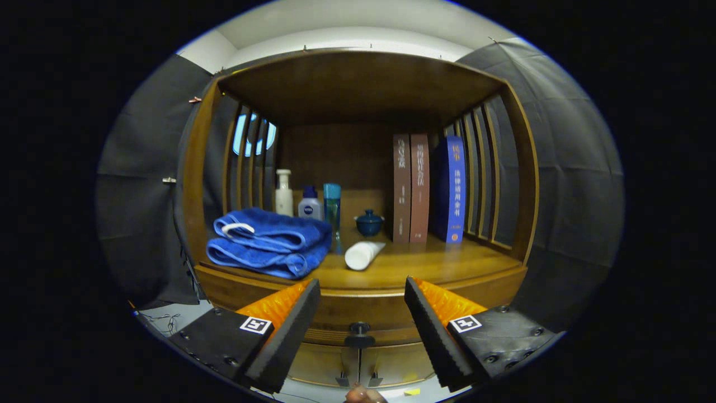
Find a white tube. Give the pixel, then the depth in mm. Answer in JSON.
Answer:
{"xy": [363, 254], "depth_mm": 249}

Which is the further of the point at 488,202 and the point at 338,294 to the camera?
the point at 488,202

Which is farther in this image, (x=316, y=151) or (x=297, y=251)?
(x=316, y=151)

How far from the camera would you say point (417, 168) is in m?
0.374

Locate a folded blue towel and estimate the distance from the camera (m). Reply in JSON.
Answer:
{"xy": [268, 243], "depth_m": 0.229}

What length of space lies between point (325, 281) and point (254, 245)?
112 mm

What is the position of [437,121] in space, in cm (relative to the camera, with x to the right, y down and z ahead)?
(22.7, -30.3, 45.9)

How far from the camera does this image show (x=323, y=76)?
24.5 cm

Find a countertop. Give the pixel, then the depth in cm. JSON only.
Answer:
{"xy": [425, 263], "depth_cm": 26.9}

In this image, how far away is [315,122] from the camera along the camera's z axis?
50.3cm

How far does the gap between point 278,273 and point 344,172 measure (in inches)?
15.87

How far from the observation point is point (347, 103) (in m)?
0.377

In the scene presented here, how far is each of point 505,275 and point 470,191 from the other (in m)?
0.265

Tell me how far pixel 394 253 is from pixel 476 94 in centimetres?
42.1

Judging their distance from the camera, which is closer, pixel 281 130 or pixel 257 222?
pixel 257 222

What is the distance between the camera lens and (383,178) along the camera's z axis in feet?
1.775

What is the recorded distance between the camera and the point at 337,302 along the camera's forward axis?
0.189 meters

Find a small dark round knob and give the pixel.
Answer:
(359, 330)

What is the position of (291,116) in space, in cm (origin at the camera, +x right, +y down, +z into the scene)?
(-20.0, -30.1, 42.8)

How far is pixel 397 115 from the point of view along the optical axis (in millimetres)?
450

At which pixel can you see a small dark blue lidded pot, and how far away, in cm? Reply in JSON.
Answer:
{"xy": [369, 223], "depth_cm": 42.9}

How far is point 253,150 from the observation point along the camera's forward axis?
38.2 cm
